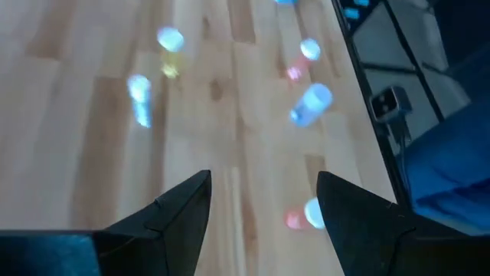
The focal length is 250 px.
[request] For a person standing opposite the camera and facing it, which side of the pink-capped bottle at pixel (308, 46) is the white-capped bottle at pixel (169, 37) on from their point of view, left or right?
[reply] right
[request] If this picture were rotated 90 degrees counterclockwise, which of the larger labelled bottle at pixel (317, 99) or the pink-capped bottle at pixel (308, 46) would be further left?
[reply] the pink-capped bottle
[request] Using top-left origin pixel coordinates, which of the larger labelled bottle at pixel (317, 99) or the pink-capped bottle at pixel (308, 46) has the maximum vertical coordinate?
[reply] the larger labelled bottle
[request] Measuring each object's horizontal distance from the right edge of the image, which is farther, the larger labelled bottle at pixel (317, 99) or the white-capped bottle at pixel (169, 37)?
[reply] the white-capped bottle
